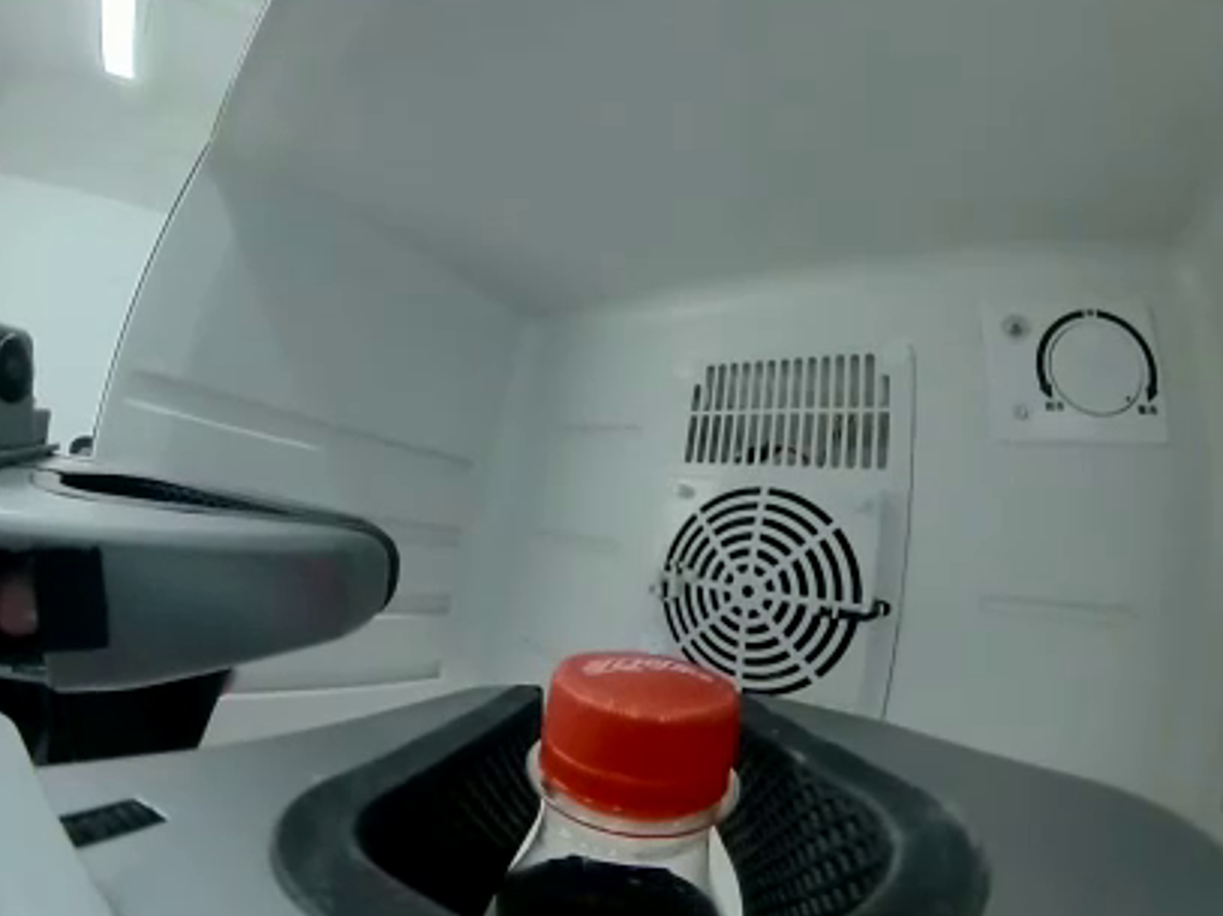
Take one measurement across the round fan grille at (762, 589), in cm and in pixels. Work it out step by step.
Real size: about 9.0 cm
Edges: (686, 517), (837, 660)
Size in the image = sqrt((837 - 686)^2 + (660 - 517)^2) = 208 px
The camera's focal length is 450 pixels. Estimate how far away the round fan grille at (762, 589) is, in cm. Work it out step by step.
Distance from the camera = focal length * real size / size in the image = 450 * 9.0 / 208 = 19.5 cm
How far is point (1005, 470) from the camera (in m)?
0.15
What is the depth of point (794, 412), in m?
0.20
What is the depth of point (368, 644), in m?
0.23
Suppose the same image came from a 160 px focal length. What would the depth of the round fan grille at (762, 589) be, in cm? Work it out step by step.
Distance from the camera = focal length * real size / size in the image = 160 * 9.0 / 208 = 6.9 cm
